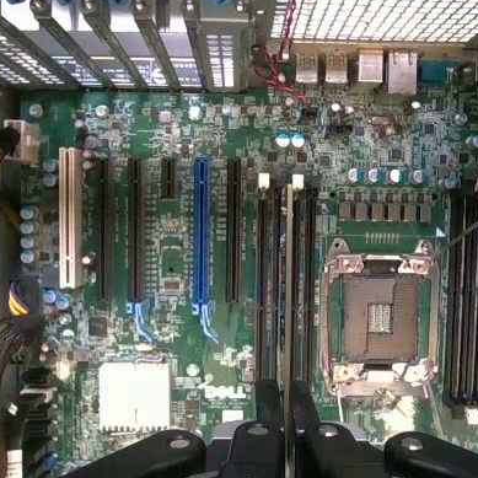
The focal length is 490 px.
How much distance separates the camera from the square processor socket at pixel <377, 305>? 312 millimetres.
Looking at the picture, what's the actual width of the square processor socket at pixel <377, 305>? 49 millimetres.
